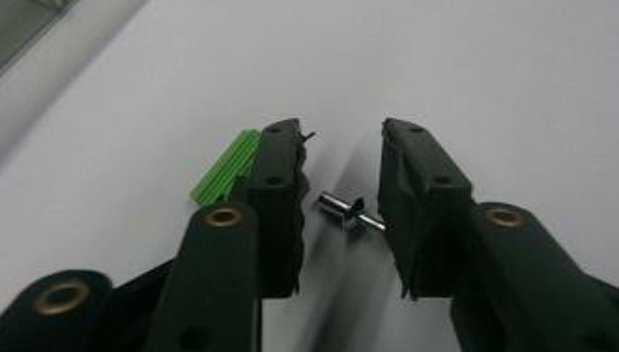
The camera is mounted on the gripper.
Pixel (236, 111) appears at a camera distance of 12.1 cm.
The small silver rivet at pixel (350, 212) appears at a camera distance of 10.3 cm.
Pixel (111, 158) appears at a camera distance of 11.5 cm.
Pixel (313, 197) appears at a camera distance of 11.0 cm.
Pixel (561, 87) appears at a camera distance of 12.4 cm.
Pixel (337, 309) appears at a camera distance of 9.8 cm.
